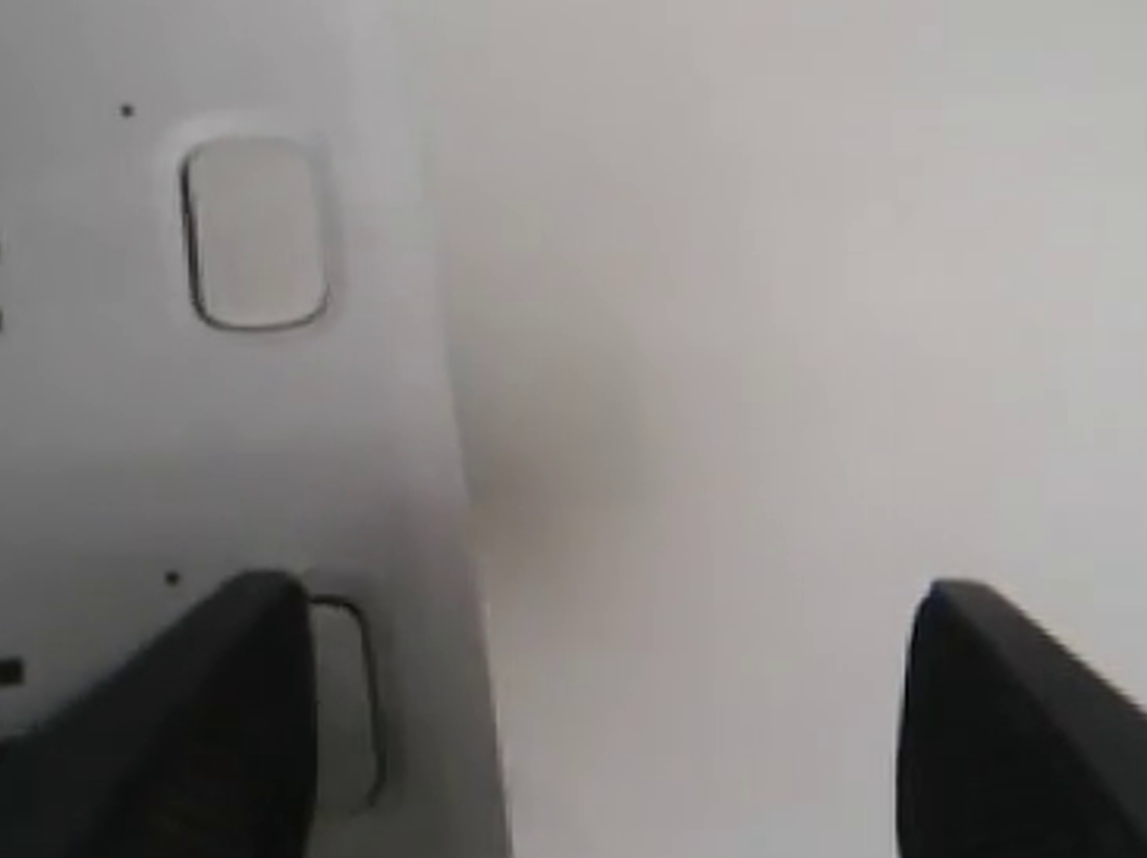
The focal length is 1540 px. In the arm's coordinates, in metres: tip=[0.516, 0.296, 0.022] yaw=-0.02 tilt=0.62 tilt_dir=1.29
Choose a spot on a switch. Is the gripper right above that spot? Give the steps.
Switch: at (344, 702)
Going straight down, the gripper lands at: (527, 759)
Offset right in the image ≈ -0.020 m
Offset up in the image ≈ 0.006 m
Image right, in the arm's axes = (cos(yaw), sin(yaw)) = (cos(-0.02), sin(-0.02)) = (1.000, -0.020)
Image up, in the arm's axes = (-sin(yaw), cos(yaw)) = (0.020, 1.000)
Move = offset right * image right + offset up * image up = -0.020 * (1.000, -0.020) + 0.006 * (0.020, 1.000) = (-0.020, 0.006) m
New position = tip + move = (0.516, 0.296) + (-0.020, 0.006) = (0.496, 0.302) m
Length of the move = sqrt((-0.020)^2 + 0.006^2) = 0.021 m
Lined up (within 0.02 m)? 0.021 >= 0.02, so no
